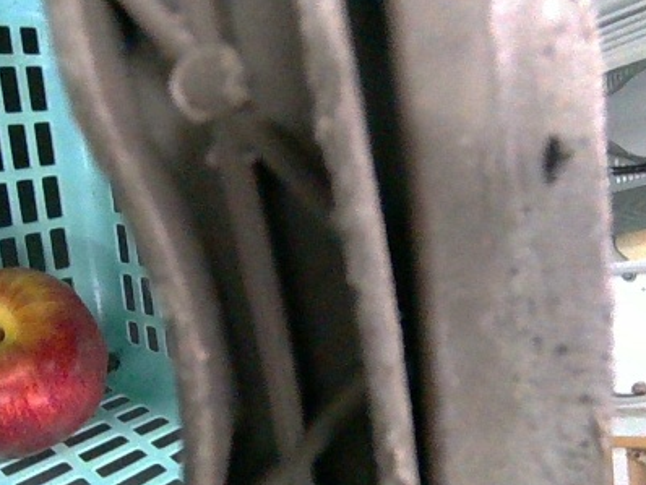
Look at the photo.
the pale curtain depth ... No pale curtain in view.
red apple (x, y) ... [10, 360]
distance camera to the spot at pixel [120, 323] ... 33.0 centimeters.
